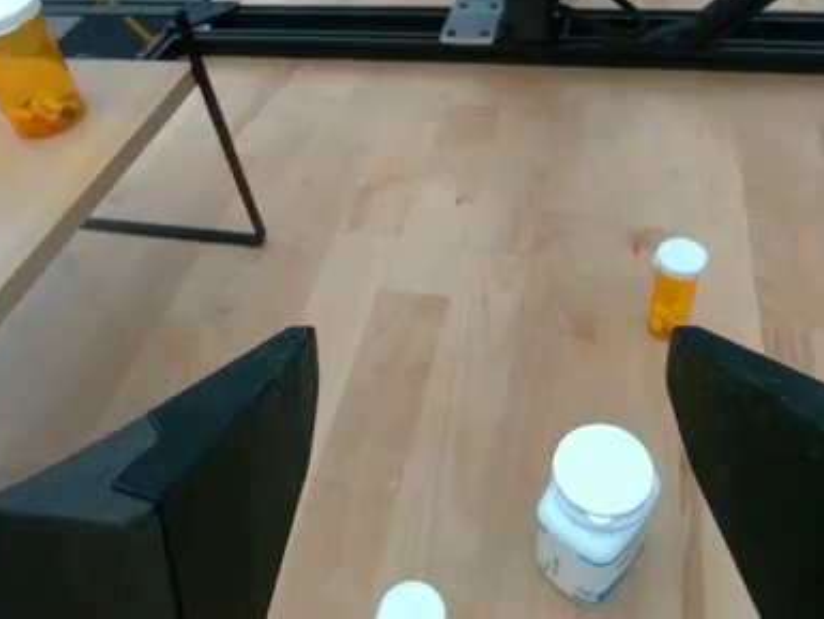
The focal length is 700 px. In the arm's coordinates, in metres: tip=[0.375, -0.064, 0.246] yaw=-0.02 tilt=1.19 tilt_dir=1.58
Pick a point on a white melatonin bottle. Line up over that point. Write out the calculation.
White melatonin bottle: pixel (598, 512)
Spot straight below the gripper: below the picture
Error right in the picture ≈ 0.043 m
Error up in the picture ≈ 0.056 m
Picture right, in the arm's axes = (cos(yaw), sin(yaw)) = (cos(-0.02), sin(-0.02)) = (1.000, -0.020)
Picture up, in the arm's axes = (-sin(yaw), cos(yaw)) = (0.020, 1.000)
Move = error right × picture right + error up × picture up = 0.043 × (1.000, -0.020) + 0.056 × (0.020, 1.000) = (0.044, 0.055) m
Target = tip + move = (0.375, -0.064) + (0.044, 0.055) = (0.419, -0.009) m
Length of the move = √(0.044² + 0.055²) = 0.070 m
Already lined up (within 0.02 m)? 0.070 ≥ 0.02, so no
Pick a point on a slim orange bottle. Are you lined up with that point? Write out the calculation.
Slim orange bottle: pixel (677, 288)
Spot straight below the gripper: below the picture
Error right in the picture ≈ 0.112 m
Error up in the picture ≈ 0.193 m
Picture right, in the arm's axes = (cos(yaw), sin(yaw)) = (cos(-0.02), sin(-0.02)) = (1.000, -0.020)
Picture up, in the arm's axes = (-sin(yaw), cos(yaw)) = (0.020, 1.000)
Move = error right × picture right + error up × picture up = 0.112 × (1.000, -0.020) + 0.193 × (0.020, 1.000) = (0.116, 0.191) m
Target = tip + move = (0.375, -0.064) + (0.116, 0.191) = (0.491, 0.127) m
Length of the move = √(0.116² + 0.191²) = 0.223 m
Lined up (within 0.02 m)? 0.223 ≥ 0.02, so no
